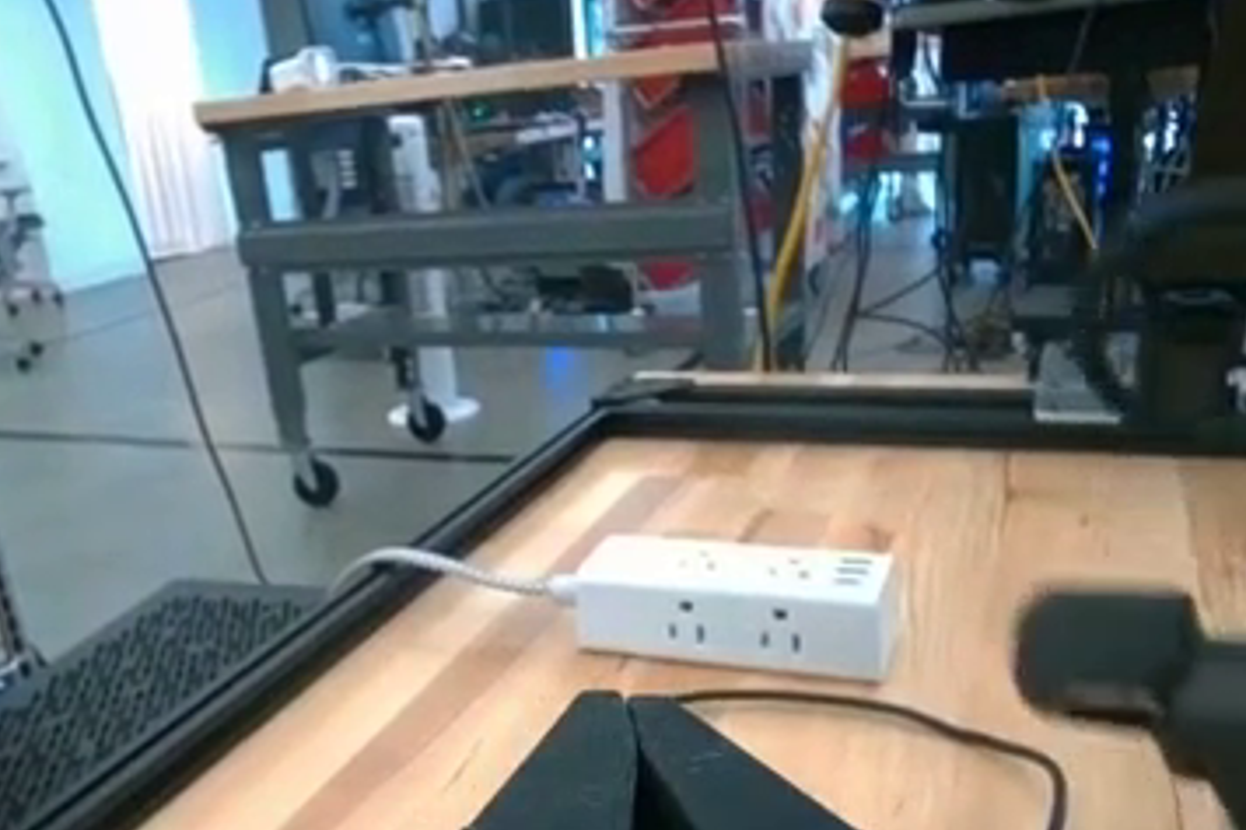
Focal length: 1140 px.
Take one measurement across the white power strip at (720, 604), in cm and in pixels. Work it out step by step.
Real span ~ 5.6 cm
Edges: (716, 663), (725, 540)
Span in the image = sqrt((725 - 716)**2 + (663 - 540)**2) = 123 px
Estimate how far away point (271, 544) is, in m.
2.534
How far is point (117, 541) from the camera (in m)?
2.652
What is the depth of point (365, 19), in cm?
337.3
